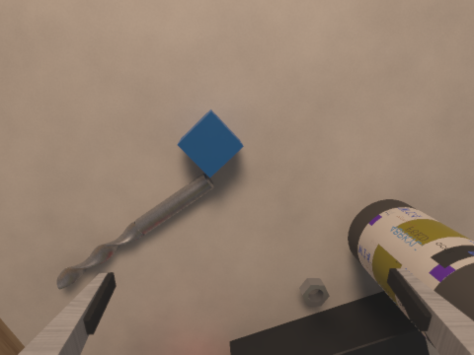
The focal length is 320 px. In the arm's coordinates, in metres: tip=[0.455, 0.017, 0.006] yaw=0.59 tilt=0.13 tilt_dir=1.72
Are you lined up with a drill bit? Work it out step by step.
Drill bit: at (139, 228)
Where the gripper would land: (234, 204)
Error right in the picture ≈ -0.058 m
Error up in the picture ≈ -0.009 m
Picture right, in the arm's axes = (cos(yaw), sin(yaw)) = (cos(0.59), sin(0.59)) = (0.831, 0.556)
Picture up, in the arm's axes = (-sin(yaw), cos(yaw)) = (-0.556, 0.831)
Move = error right · picture right + error up · picture up = -0.058 · (0.831, 0.556) + (-0.009) · (-0.556, 0.831) = (-0.043, -0.040) m
Goal = tip + move = (0.455, 0.017) + (-0.043, -0.040) = (0.412, -0.023) m
Length of the move = √((-0.043)² + (-0.040)²) = 0.059 m
Lined up (within 0.02 m)? 0.059 ≥ 0.02, so no
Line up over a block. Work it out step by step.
Block: at (210, 143)
Where the gripper would land: (234, 204)
Error right in the picture ≈ -0.014 m
Error up in the picture ≈ 0.043 m
Picture right, in the arm's axes = (cos(yaw), sin(yaw)) = (cos(0.59), sin(0.59)) = (0.831, 0.556)
Picture up, in the arm's axes = (-sin(yaw), cos(yaw)) = (-0.556, 0.831)
Move = error right · picture right + error up · picture up = -0.014 · (0.831, 0.556) + 0.043 · (-0.556, 0.831) = (-0.036, 0.028) m
Goal = tip + move = (0.455, 0.017) + (-0.036, 0.028) = (0.419, 0.045) m
Length of the move = √((-0.036)² + 0.028²) = 0.046 m
Lined up already (within 0.02 m)? 0.046 ≥ 0.02, so no
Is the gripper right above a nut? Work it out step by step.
Nut: at (314, 297)
Where the gripper would land: (234, 204)
Error right in the picture ≈ 0.053 m
Error up in the picture ≈ -0.069 m
Picture right, in the arm's axes = (cos(yaw), sin(yaw)) = (cos(0.59), sin(0.59)) = (0.831, 0.556)
Picture up, in the arm's axes = (-sin(yaw), cos(yaw)) = (-0.556, 0.831)
Move = error right · picture right + error up · picture up = 0.053 · (0.831, 0.556) + (-0.069) · (-0.556, 0.831) = (0.082, -0.028) m
Goal = tip + move = (0.455, 0.017) + (0.082, -0.028) = (0.537, -0.011) m
Length of the move = √(0.082² + (-0.028)²) = 0.087 m
Lined up (within 0.02 m)? 0.087 ≥ 0.02, so no
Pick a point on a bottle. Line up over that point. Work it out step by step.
Bottle: at (448, 270)
Where the gripper would land: (234, 204)
Error right in the picture ≈ 0.085 m
Error up in the picture ≈ -0.006 m
Picture right, in the arm's axes = (cos(yaw), sin(yaw)) = (cos(0.59), sin(0.59)) = (0.831, 0.556)
Picture up, in the arm's axes = (-sin(yaw), cos(yaw)) = (-0.556, 0.831)
Move = error right · picture right + error up · picture up = 0.085 · (0.831, 0.556) + (-0.006) · (-0.556, 0.831) = (0.074, 0.042) m
Goal = tip + move = (0.455, 0.017) + (0.074, 0.042) = (0.529, 0.059) m
Length of the move = √(0.074² + 0.042²) = 0.085 m
Lined up already (within 0.02 m)? 0.085 ≥ 0.02, so no
